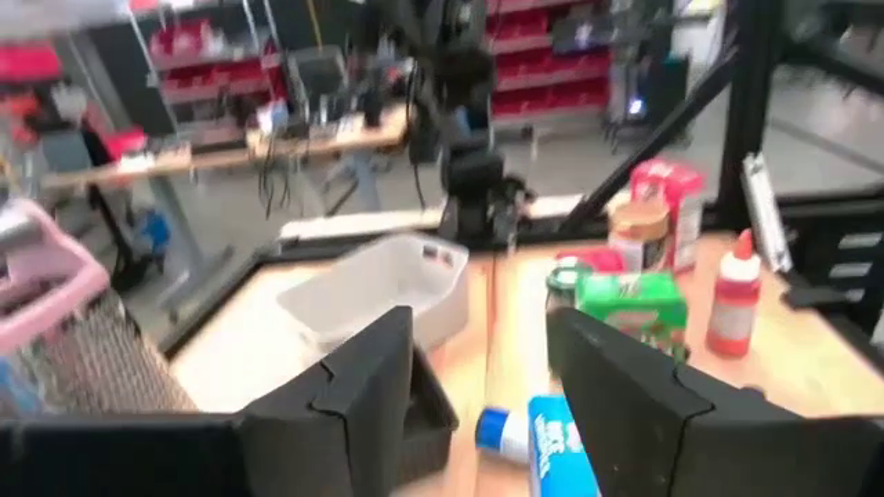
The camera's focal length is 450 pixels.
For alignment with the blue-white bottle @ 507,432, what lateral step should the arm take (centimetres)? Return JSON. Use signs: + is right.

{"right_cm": 3.7}

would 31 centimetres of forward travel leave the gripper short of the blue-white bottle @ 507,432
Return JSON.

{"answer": false}

